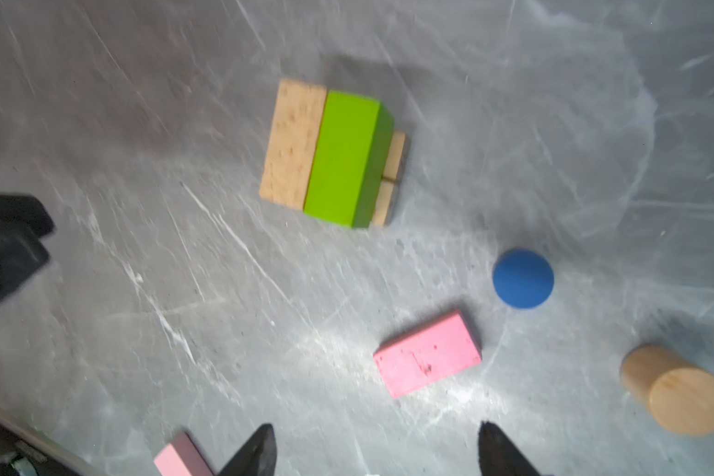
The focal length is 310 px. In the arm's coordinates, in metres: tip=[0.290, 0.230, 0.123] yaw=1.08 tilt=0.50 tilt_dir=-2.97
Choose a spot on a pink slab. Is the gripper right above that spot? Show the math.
Pink slab: at (429, 355)
Where the gripper would land: (425, 340)
Offset right in the image ≈ 0.002 m
Offset up in the image ≈ -0.008 m
Image right, in the arm's axes = (cos(yaw), sin(yaw)) = (cos(1.08), sin(1.08)) = (0.471, 0.882)
Image up, in the arm's axes = (-sin(yaw), cos(yaw)) = (-0.882, 0.471)
Move = offset right · image right + offset up · image up = 0.002 · (0.471, 0.882) + (-0.008) · (-0.882, 0.471) = (0.008, -0.002) m
Target = tip + move = (0.290, 0.230) + (0.008, -0.002) = (0.298, 0.228) m
Distance to move = √(0.008² + (-0.002)²) = 0.008 m
Lined up (within 0.02 m)? 0.008 < 0.02, so yes
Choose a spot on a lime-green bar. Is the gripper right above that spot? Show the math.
Lime-green bar: at (358, 120)
Where the gripper would land: (425, 340)
Offset right in the image ≈ -0.030 m
Offset up in the image ≈ 0.111 m
Image right, in the arm's axes = (cos(yaw), sin(yaw)) = (cos(1.08), sin(1.08)) = (0.471, 0.882)
Image up, in the arm's axes = (-sin(yaw), cos(yaw)) = (-0.882, 0.471)
Move = offset right · image right + offset up · image up = -0.030 · (0.471, 0.882) + 0.111 · (-0.882, 0.471) = (-0.112, 0.026) m
Target = tip + move = (0.290, 0.230) + (-0.112, 0.026) = (0.178, 0.256) m
Distance to move = √((-0.112)² + 0.026²) = 0.115 m
Lined up (within 0.02 m)? 0.115 ≥ 0.02, so no
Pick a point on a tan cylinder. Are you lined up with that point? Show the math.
Tan cylinder: at (687, 399)
Where the gripper would land: (425, 340)
Offset right in the image ≈ 0.117 m
Offset up in the image ≈ -0.010 m
Image right, in the arm's axes = (cos(yaw), sin(yaw)) = (cos(1.08), sin(1.08)) = (0.471, 0.882)
Image up, in the arm's axes = (-sin(yaw), cos(yaw)) = (-0.882, 0.471)
Move = offset right · image right + offset up · image up = 0.117 · (0.471, 0.882) + (-0.010) · (-0.882, 0.471) = (0.064, 0.098) m
Target = tip + move = (0.290, 0.230) + (0.064, 0.098) = (0.354, 0.328) m
Distance to move = √(0.064² + 0.098²) = 0.117 m
Lined up (within 0.02 m)? 0.117 ≥ 0.02, so no
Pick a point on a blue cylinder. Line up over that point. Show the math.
Blue cylinder: at (524, 272)
Where the gripper would land: (425, 340)
Offset right in the image ≈ 0.052 m
Offset up in the image ≈ 0.039 m
Image right, in the arm's axes = (cos(yaw), sin(yaw)) = (cos(1.08), sin(1.08)) = (0.471, 0.882)
Image up, in the arm's axes = (-sin(yaw), cos(yaw)) = (-0.882, 0.471)
Move = offset right · image right + offset up · image up = 0.052 · (0.471, 0.882) + 0.039 · (-0.882, 0.471) = (-0.010, 0.064) m
Target = tip + move = (0.290, 0.230) + (-0.010, 0.064) = (0.280, 0.294) m
Distance to move = √((-0.010)² + 0.064²) = 0.065 m
Already lined up (within 0.02 m)? 0.065 ≥ 0.02, so no
